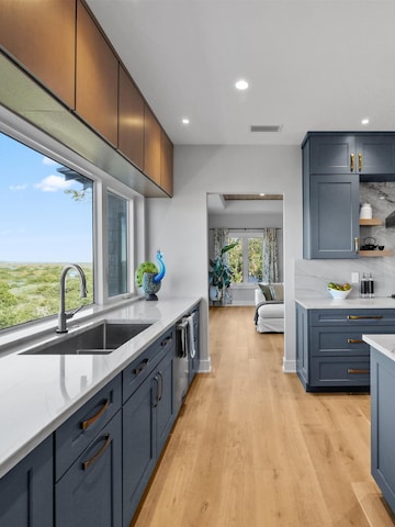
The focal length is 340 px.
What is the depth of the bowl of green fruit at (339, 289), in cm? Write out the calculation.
Edge pixels: (327, 289), (351, 289)
Physical size ≈ 25.2 cm
Apparent size = 351 − 327 = 24 px
Distance = focal length × physical size ÷ apparent size = 340 × 25.2 ÷ 24 = 357.0 cm
